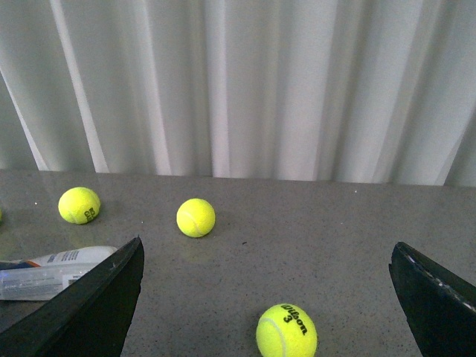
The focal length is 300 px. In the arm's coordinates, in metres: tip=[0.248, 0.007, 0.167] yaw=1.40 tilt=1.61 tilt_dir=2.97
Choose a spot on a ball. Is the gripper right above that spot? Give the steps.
Ball: at (286, 332)
Spot straight below the gripper: below the picture
Offset right in the picture ≈ 0.036 m
Offset up in the picture ≈ 0.118 m
Picture right, in the arm's axes = (cos(yaw), sin(yaw)) = (cos(1.40), sin(1.40)) = (0.170, 0.985)
Picture up, in the arm's axes = (-sin(yaw), cos(yaw)) = (-0.985, 0.170)
Move = offset right × picture right + offset up × picture up = 0.036 × (0.170, 0.985) + 0.118 × (-0.985, 0.170) = (-0.110, 0.056) m
Goal = tip + move = (0.248, 0.007) + (-0.110, 0.056) = (0.138, 0.063) m
Length of the move = √((-0.110)² + 0.056²) = 0.123 m
Lined up (within 0.02 m)? 0.123 ≥ 0.02, so no
